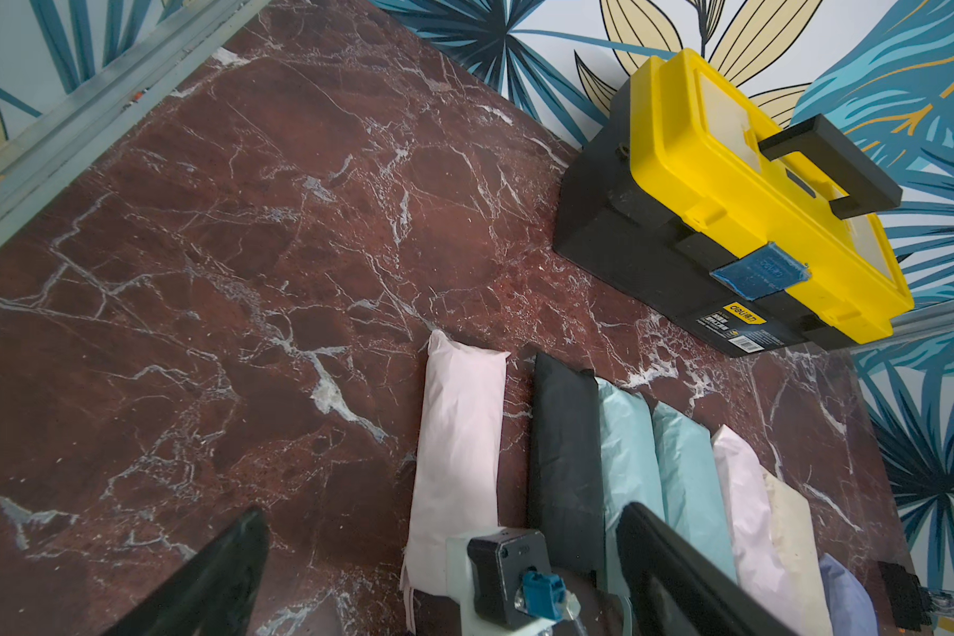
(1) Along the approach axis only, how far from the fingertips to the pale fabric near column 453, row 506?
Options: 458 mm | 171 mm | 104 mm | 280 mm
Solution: 104 mm
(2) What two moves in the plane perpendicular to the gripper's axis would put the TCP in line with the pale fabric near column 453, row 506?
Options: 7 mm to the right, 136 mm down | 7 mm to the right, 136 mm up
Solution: 7 mm to the right, 136 mm down
